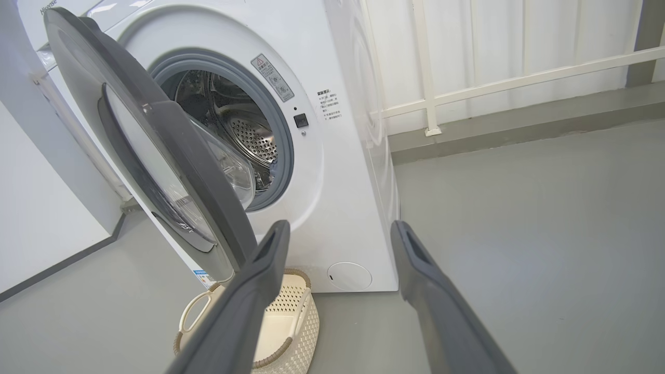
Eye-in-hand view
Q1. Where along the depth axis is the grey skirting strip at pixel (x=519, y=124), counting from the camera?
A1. 1045 millimetres.

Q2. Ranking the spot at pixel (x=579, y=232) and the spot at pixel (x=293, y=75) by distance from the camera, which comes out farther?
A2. The spot at pixel (x=579, y=232).

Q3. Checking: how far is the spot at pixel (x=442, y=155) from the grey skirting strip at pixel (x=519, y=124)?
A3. 323 millimetres.

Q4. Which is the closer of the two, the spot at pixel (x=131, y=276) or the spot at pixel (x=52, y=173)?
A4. The spot at pixel (x=131, y=276).

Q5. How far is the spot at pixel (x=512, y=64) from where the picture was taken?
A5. 1022 millimetres.

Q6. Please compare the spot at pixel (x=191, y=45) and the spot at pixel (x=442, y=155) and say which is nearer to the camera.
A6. The spot at pixel (x=191, y=45).

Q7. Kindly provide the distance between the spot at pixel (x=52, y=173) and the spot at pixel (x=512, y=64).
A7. 2160 millimetres.

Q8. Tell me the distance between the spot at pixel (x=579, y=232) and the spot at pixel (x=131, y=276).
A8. 1509 millimetres.

